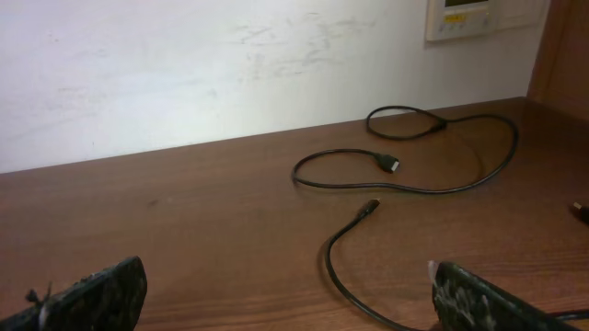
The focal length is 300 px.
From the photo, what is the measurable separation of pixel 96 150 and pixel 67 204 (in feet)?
0.574

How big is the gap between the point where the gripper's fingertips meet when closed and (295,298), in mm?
206

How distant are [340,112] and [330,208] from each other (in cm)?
29.2

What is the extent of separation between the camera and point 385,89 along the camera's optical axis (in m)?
0.608

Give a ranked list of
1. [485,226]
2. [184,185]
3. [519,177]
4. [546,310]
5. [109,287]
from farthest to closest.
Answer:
[184,185]
[519,177]
[485,226]
[546,310]
[109,287]

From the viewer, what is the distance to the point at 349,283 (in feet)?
0.942

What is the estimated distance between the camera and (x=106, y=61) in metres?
0.537

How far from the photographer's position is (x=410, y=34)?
1.835ft

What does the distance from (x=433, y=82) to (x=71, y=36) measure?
2.235ft

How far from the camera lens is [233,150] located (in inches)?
22.75

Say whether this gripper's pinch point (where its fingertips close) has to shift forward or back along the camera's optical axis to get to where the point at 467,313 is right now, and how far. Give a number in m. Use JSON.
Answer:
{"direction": "back", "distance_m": 0.017}

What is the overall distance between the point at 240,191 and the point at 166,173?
16.9 cm

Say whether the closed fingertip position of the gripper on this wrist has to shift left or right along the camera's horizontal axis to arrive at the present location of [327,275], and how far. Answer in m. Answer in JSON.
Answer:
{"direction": "right", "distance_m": 0.036}

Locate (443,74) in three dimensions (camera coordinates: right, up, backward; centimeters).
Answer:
(30.7, 18.5, -60.3)

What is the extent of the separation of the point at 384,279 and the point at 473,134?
36.5 centimetres

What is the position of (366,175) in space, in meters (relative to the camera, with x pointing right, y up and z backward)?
(0.112, -0.015, -0.448)

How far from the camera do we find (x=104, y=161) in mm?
608

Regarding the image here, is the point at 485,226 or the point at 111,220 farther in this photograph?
the point at 111,220

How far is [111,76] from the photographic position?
1.806 feet

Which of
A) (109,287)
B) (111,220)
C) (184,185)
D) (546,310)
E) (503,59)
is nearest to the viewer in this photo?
(109,287)

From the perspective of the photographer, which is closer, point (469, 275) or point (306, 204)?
point (469, 275)

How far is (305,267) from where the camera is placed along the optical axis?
0.311m

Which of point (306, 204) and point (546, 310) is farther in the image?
point (306, 204)

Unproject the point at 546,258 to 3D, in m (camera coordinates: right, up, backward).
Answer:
(0.244, -0.090, -0.284)

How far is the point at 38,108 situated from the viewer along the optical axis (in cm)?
56.7

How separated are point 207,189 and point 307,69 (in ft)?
0.974

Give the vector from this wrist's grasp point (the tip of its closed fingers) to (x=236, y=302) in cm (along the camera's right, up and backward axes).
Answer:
(-5.3, -9.6, -19.0)
